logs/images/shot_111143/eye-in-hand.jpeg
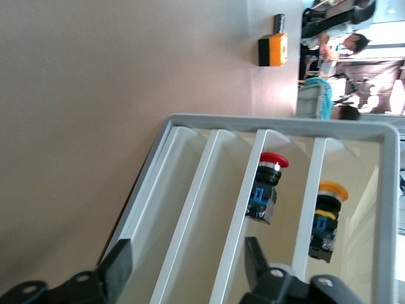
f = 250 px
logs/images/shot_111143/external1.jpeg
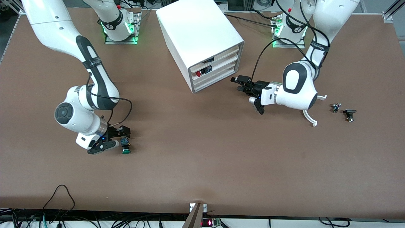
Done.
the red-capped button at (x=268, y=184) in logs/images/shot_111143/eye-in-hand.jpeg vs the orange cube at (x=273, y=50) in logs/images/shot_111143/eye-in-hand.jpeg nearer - The red-capped button
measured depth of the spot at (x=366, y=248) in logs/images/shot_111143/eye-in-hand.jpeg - 23.6 cm
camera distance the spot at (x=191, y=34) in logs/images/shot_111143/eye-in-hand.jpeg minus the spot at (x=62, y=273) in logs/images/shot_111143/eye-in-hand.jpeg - 14.4 cm
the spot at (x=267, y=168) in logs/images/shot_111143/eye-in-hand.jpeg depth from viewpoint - 27.8 cm
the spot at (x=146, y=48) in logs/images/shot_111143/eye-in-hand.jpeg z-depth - 31.8 cm
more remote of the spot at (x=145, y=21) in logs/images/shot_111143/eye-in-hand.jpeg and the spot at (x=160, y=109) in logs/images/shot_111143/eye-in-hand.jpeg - The spot at (x=160, y=109) in logs/images/shot_111143/eye-in-hand.jpeg
